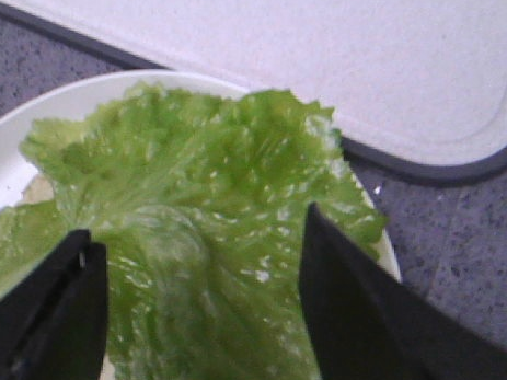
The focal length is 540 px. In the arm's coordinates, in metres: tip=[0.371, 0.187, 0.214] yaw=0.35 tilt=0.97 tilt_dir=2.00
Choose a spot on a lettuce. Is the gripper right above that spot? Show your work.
Lettuce: pixel (193, 229)
Going straight down, the gripper lands at: (223, 325)
Gap right in the image ≈ -0.008 m
Gap up in the image ≈ 0.027 m
Image right, in the arm's axes = (cos(yaw), sin(yaw)) = (cos(0.35), sin(0.35)) = (0.939, 0.343)
Image up, in the arm's axes = (-sin(yaw), cos(yaw)) = (-0.343, 0.939)
Move = gap right * image right + gap up * image up = -0.008 * (0.939, 0.343) + 0.027 * (-0.343, 0.939) = (-0.017, 0.023) m
Goal = tip + move = (0.371, 0.187) + (-0.017, 0.023) = (0.354, 0.210) m
Distance to move = sqrt((-0.017)^2 + 0.023^2) = 0.029 m
Lined up (within 0.02 m)? 0.029 >= 0.02, so no
